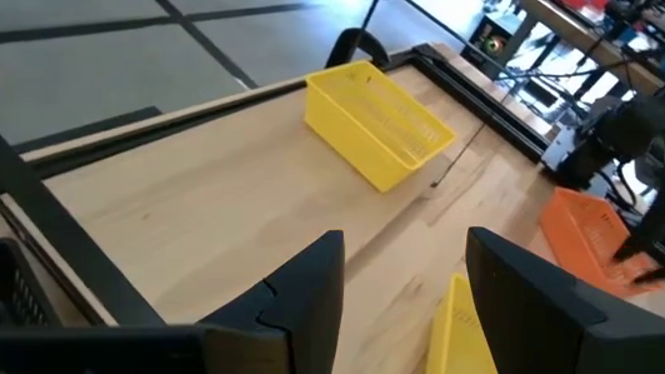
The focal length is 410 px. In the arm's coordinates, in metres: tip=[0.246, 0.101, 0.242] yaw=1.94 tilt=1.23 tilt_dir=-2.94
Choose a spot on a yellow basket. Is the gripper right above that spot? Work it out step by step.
Yellow basket: pixel (390, 118)
Where the gripper would land: below the picture
Offset right in the picture: about 0.105 m
Offset up in the picture: about 0.377 m
Picture right, in the arm's axes = (cos(yaw), sin(yaw)) = (cos(1.94), sin(1.94)) = (-0.361, 0.933)
Picture up, in the arm's axes = (-sin(yaw), cos(yaw)) = (-0.933, -0.361)
Move = offset right * picture right + offset up * picture up = 0.105 * (-0.361, 0.933) + 0.377 * (-0.933, -0.361) = (-0.390, -0.038) m
New position = tip + move = (0.246, 0.101) + (-0.390, -0.038) = (-0.144, 0.063) m
Length of the move = sqrt((-0.390)^2 + (-0.038)^2) = 0.392 m
Lined up (within 0.02 m)? 0.392 >= 0.02, so no
